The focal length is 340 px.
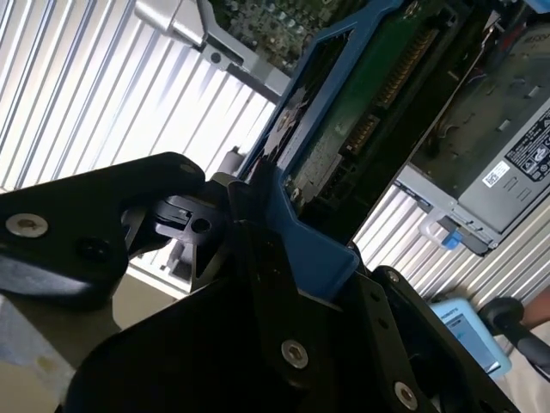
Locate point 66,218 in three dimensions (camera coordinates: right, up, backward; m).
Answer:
(-0.045, -0.003, -0.073)

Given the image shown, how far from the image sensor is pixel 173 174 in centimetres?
10.5

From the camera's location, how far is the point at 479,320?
55.9 centimetres

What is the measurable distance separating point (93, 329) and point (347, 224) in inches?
3.28

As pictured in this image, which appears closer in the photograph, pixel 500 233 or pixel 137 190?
pixel 137 190

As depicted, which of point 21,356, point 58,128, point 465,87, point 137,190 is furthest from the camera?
point 58,128

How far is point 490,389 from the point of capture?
8.6 centimetres

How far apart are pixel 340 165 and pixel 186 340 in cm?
7.7

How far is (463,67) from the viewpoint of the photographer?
110 mm

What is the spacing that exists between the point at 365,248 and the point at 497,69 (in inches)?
11.62

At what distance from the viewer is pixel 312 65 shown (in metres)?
0.185

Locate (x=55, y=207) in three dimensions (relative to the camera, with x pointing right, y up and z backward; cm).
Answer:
(-4.8, -0.1, -7.4)

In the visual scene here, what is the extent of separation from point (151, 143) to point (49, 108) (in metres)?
0.145

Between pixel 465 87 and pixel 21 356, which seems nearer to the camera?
pixel 21 356

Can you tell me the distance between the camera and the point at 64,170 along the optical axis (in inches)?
19.67

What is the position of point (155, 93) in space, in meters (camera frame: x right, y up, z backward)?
(-0.159, 0.150, -0.457)

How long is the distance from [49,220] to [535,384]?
111.6 centimetres

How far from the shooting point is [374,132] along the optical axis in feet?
0.380

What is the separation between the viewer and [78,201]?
0.079 m

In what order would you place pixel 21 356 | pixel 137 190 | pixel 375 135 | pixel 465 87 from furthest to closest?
pixel 465 87 > pixel 375 135 > pixel 137 190 > pixel 21 356

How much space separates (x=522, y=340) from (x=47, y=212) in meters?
0.691

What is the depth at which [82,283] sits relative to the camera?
6.3 centimetres

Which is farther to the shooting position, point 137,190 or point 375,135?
point 375,135
